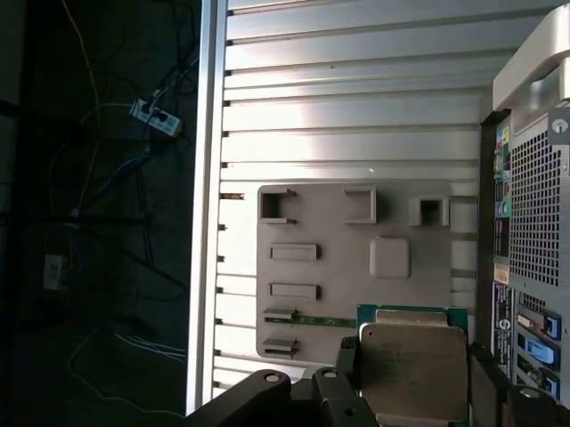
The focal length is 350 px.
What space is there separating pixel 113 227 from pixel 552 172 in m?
1.471

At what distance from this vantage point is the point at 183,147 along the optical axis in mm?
1317

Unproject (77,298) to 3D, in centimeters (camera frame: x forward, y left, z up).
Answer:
(145.6, 85.5, -32.5)

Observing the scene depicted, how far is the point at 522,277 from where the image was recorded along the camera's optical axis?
25.2 cm

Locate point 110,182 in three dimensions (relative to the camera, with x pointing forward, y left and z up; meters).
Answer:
(1.424, 0.700, 0.152)

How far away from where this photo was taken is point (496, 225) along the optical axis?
0.300 m

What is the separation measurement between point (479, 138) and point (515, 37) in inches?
3.59

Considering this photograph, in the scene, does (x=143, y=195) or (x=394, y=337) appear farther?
(x=143, y=195)

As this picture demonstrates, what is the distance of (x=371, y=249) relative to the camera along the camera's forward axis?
0.240m

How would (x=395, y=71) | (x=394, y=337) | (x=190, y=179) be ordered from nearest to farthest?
1. (x=394, y=337)
2. (x=395, y=71)
3. (x=190, y=179)

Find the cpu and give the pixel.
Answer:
(412,370)

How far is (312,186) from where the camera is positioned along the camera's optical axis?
351 millimetres

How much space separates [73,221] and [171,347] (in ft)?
2.253

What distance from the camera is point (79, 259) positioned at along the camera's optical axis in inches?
57.49

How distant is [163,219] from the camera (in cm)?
134.1

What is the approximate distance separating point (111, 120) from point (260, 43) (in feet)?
4.150

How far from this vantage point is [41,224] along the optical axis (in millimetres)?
1530

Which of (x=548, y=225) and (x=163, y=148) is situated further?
(x=163, y=148)
